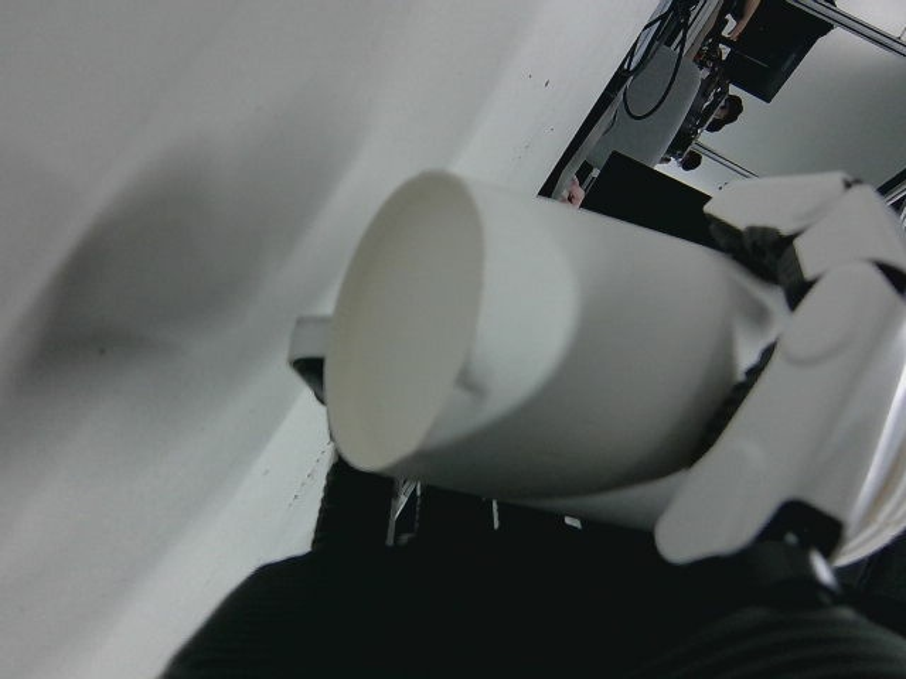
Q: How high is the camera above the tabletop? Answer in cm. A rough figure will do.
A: 7 cm.
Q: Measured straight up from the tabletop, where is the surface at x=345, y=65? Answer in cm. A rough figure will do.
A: 0 cm.
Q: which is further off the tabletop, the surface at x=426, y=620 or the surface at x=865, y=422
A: The surface at x=865, y=422.
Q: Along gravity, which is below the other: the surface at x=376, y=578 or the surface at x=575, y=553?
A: The surface at x=376, y=578.
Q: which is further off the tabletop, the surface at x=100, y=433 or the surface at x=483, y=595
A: The surface at x=483, y=595.
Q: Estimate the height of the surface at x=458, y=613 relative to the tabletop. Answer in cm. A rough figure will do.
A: 8 cm.
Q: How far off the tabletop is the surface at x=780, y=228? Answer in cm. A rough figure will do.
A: 9 cm.
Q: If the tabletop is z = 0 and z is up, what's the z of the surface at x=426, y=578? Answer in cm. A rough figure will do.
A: 7 cm.
